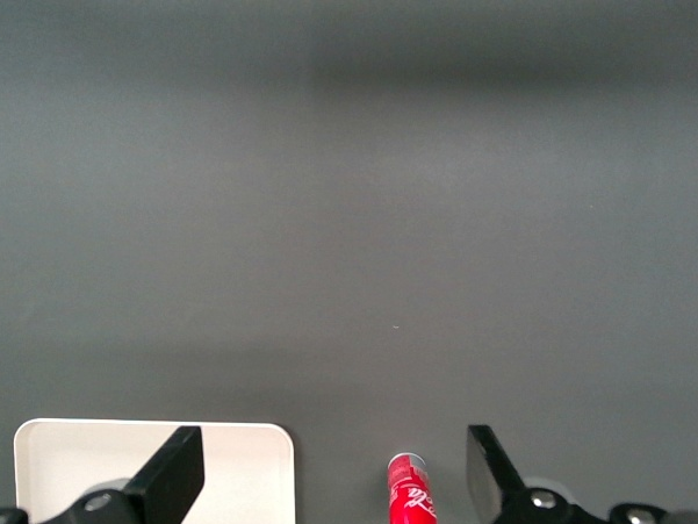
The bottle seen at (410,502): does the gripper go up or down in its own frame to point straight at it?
Down

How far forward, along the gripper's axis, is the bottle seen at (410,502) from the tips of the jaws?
31 cm

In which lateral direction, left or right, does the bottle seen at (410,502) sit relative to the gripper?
Right

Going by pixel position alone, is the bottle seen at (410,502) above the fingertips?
No

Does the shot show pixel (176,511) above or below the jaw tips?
Below

